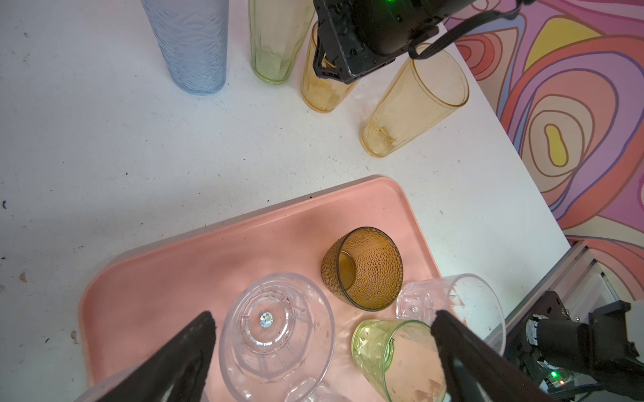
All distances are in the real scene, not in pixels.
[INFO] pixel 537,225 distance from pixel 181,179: 64.8 centimeters
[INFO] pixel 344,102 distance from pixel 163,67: 25.9 centimeters
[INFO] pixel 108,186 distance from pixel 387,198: 34.0 centimeters
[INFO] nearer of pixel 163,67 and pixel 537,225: Pixel 163,67
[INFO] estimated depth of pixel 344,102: 38.4 centimeters
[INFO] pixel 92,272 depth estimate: 20.7 centimeters
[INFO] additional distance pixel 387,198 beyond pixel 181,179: 9.2 centimeters
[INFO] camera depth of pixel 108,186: 23.1 centimeters
